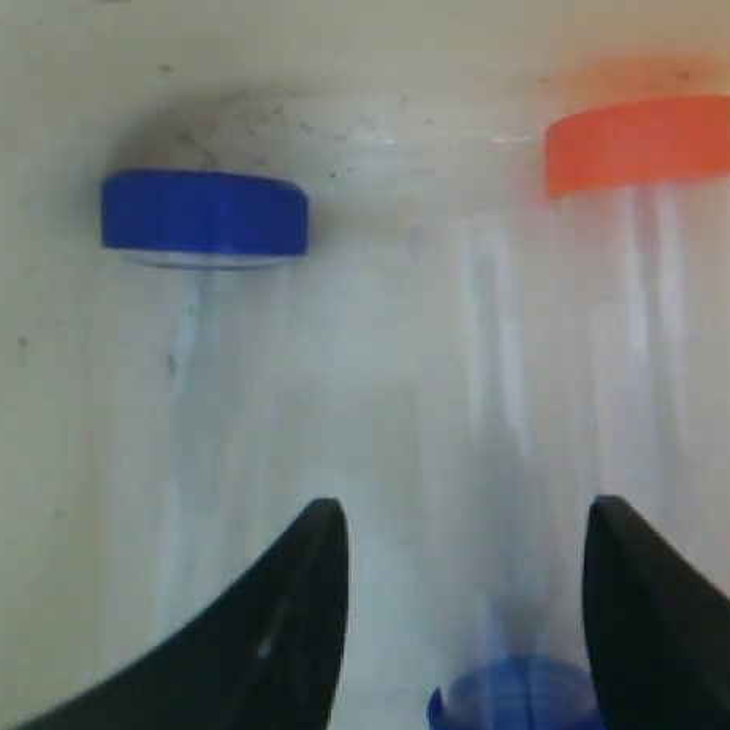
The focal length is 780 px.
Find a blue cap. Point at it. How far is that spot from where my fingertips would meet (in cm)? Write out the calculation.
Where the fingertips would meet: pixel (467, 555), depth: about 12.0 cm
Blue cap: pixel (154, 209), depth: about 12.3 cm
Forward = object depth - fingertip depth = 12.3 - 12.0 = 0.3 cm
Right of the fingertips: about -4.9 cm
Down from the fingertips: about -5.3 cm
Straight-line distance = sqrt(forward^2 + right^2 + down^2) = sqrt(0.3^2 + (-4.9)^2 + (-5.3)^2) = 7.2 cm
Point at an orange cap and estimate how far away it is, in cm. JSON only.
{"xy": [686, 138], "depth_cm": 13.1}
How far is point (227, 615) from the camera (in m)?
0.08
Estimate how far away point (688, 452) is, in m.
0.15
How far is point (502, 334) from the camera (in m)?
0.15
